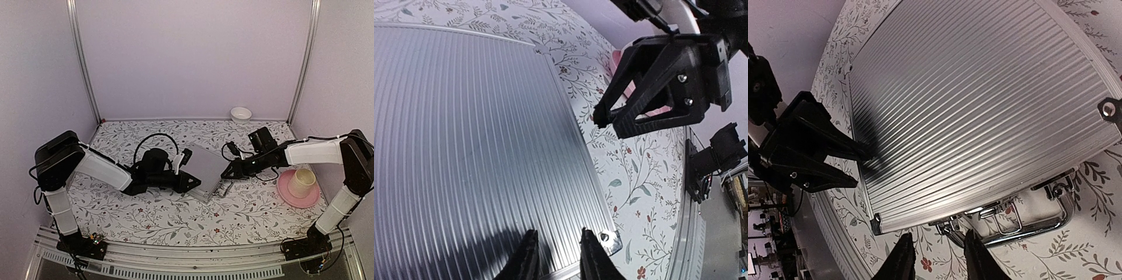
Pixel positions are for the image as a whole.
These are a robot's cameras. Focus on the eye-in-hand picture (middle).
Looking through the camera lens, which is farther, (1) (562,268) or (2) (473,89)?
(2) (473,89)

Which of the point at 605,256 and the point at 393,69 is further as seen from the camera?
the point at 393,69

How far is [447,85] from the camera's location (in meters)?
0.112

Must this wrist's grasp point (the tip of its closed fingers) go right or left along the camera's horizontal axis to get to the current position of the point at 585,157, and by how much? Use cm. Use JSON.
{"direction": "right", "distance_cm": 2.0}

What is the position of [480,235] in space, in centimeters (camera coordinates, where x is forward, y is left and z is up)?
(8.3, 3.8, -4.7)

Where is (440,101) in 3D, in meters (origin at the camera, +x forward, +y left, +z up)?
(0.104, 0.072, 0.022)

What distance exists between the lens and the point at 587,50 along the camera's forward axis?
40.0cm

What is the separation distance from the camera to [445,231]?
0.075 meters

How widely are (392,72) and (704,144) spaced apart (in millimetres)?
801

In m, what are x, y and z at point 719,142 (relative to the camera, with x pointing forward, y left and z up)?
(0.338, -0.349, -0.011)

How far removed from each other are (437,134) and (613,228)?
0.128 metres

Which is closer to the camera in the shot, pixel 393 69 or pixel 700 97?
pixel 393 69

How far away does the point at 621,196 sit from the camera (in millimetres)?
238

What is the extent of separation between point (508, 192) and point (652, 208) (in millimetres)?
240

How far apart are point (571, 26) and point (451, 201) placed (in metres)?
0.468

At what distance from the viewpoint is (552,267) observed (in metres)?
0.092

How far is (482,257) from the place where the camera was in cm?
7.7

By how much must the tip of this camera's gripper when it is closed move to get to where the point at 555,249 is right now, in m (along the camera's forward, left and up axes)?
(0.005, 0.002, -0.011)

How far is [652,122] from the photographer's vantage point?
13.5cm

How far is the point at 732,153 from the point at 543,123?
0.406 metres

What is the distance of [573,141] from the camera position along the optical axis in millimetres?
149

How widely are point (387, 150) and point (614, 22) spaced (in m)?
0.638

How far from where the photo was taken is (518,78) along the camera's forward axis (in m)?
0.151

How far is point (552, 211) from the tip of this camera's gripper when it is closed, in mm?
20

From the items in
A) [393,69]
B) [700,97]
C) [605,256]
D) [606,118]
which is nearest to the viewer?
[605,256]

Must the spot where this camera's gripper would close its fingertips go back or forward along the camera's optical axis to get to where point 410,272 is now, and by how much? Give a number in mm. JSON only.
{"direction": "back", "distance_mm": 38}

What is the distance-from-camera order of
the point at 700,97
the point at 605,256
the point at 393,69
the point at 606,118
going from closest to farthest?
the point at 605,256, the point at 393,69, the point at 700,97, the point at 606,118
